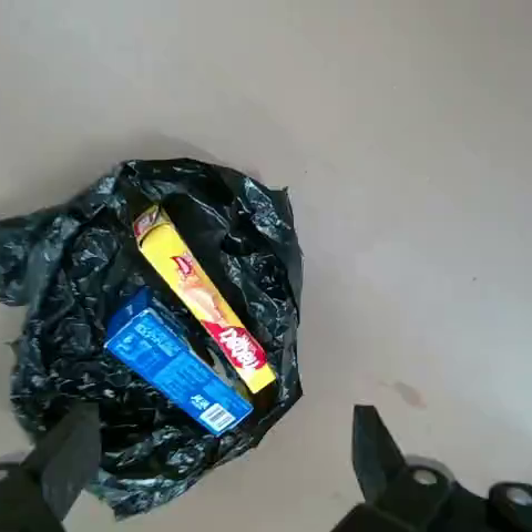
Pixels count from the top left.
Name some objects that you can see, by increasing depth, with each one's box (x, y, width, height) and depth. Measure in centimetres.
- yellow biscuit box: [133, 205, 143, 188], 35.9 cm
- blue cardboard box: [105, 288, 148, 148], 42.1 cm

